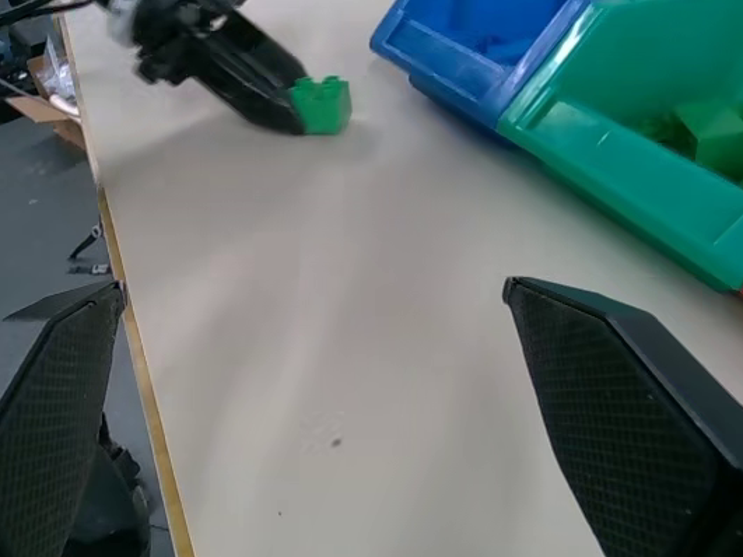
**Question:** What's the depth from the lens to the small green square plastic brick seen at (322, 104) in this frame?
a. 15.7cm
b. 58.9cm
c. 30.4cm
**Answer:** c. 30.4cm

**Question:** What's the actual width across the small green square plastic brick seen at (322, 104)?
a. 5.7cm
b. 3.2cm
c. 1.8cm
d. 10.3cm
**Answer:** b. 3.2cm

